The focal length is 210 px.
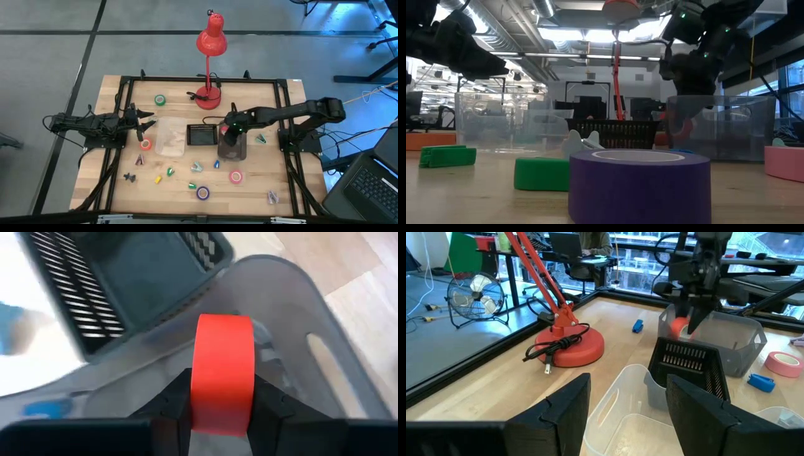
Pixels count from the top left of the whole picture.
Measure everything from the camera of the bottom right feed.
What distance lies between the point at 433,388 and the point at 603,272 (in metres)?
2.267

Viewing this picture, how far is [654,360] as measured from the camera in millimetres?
353

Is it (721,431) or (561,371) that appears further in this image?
(561,371)

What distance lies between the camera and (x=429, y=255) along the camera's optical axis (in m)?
4.053

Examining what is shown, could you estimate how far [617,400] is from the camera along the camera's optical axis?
0.258 metres

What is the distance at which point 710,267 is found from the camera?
385 millimetres

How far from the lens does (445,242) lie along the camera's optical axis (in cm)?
414.9

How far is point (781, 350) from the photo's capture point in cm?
50.5

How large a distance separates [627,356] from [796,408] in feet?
0.983

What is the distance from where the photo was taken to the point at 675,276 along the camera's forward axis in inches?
15.30

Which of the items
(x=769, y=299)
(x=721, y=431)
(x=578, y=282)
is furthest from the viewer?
(x=578, y=282)

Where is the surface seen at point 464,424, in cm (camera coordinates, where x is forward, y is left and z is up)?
(3.6, 2.4, -1.4)

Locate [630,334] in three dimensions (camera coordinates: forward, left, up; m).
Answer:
(0.535, -0.067, 0.024)

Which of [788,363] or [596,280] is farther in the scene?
[596,280]

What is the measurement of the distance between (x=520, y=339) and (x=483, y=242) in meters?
2.530

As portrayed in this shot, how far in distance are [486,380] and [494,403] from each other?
62mm

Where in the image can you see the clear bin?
(721, 341)

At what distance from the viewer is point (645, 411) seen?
0.301 metres
